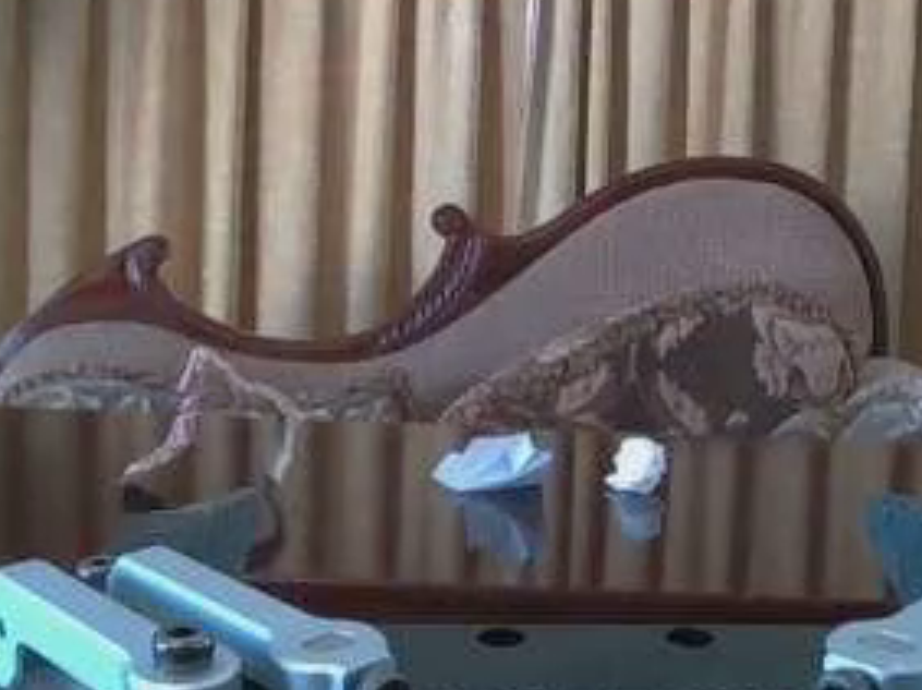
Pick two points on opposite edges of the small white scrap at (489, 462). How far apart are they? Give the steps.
Real size ≈ 9.0 cm
Edge pixels: (435, 467), (546, 458)
Apparent size = √((546 - 435)² + (467 - 458)²) = 111 px
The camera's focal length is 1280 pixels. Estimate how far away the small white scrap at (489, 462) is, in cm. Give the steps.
Distance from the camera = focal length · real size / apparent size = 1280 · 9.0 / 111 = 103.8 cm
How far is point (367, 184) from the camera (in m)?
2.90
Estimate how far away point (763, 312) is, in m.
2.11
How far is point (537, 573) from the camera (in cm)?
79.5
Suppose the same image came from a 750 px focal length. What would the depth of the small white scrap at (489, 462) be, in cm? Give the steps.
Distance from the camera = focal length · real size / apparent size = 750 · 9.0 / 111 = 60.8 cm
